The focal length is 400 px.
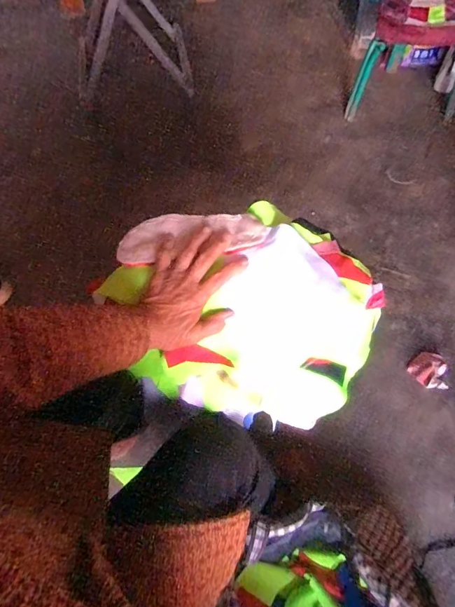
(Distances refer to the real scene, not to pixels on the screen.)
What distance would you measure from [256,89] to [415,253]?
0.92m

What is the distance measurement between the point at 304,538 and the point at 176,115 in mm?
1354

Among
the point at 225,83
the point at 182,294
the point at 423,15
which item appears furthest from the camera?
the point at 225,83

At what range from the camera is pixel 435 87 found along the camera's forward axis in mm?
1412

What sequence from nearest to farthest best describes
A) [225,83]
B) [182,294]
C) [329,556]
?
1. [182,294]
2. [329,556]
3. [225,83]

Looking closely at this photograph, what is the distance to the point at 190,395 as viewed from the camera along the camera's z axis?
511mm

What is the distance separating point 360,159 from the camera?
130.0 centimetres

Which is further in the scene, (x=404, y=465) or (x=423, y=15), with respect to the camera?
(x=423, y=15)

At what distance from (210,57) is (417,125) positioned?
920 mm

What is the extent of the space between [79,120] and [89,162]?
14.3cm

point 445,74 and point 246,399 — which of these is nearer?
point 246,399

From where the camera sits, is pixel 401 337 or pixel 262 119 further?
pixel 262 119

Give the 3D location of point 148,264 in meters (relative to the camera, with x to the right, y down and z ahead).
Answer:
(-0.105, -0.051, 0.533)

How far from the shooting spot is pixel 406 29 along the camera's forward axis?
3.874ft

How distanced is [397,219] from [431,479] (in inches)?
27.27

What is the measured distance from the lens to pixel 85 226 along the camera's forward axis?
4.852 ft

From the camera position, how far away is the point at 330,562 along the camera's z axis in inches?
28.78

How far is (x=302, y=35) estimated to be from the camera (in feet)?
5.47

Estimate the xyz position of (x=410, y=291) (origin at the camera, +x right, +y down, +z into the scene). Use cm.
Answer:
(48.0, -3.0, 106.1)

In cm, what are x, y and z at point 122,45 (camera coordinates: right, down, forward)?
(-34.3, -84.3, 132.6)

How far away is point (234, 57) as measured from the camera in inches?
66.82

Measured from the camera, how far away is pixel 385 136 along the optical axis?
133.5 centimetres

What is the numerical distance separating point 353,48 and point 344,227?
0.84 metres
